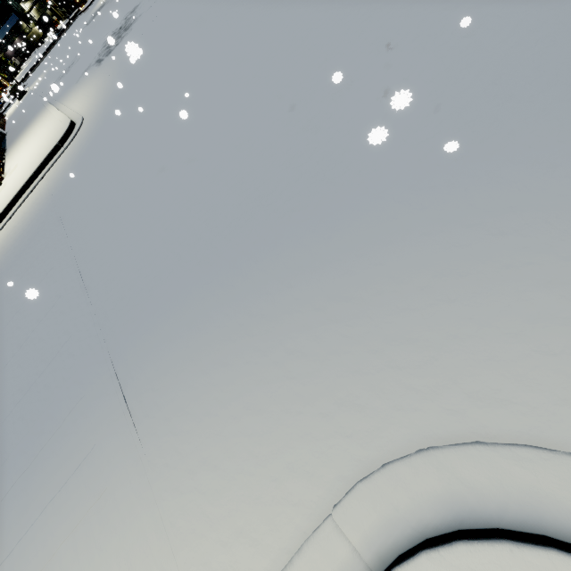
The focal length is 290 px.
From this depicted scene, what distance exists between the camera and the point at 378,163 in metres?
3.01

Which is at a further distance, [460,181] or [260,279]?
[260,279]

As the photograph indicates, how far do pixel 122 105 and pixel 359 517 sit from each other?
12233 millimetres

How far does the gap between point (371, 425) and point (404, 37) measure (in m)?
4.55

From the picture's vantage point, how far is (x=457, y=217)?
2379mm

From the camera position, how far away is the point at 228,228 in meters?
3.87

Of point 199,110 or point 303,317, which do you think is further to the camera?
point 199,110

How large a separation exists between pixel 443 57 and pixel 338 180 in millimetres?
1781

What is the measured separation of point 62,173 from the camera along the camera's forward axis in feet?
32.5

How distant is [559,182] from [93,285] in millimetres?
6398

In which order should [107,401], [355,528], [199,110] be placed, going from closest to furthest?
[355,528], [107,401], [199,110]

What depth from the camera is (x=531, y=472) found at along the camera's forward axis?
154 centimetres

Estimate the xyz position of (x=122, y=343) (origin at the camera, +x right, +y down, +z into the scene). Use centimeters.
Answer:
(-230, 81, 404)

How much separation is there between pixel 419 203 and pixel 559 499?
7.09ft

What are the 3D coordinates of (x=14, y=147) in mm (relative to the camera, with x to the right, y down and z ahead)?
(-16598, -8449, 17500)

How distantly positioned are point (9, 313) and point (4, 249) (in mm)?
4369

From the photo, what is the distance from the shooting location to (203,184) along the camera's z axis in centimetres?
469

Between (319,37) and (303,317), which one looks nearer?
(303,317)

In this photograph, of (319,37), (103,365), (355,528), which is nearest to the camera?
(355,528)

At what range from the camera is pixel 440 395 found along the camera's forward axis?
1.94 metres

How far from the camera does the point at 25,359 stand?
5406mm

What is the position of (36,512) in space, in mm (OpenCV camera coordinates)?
(-3054, 2780, 3496)

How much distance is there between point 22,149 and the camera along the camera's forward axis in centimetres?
1538
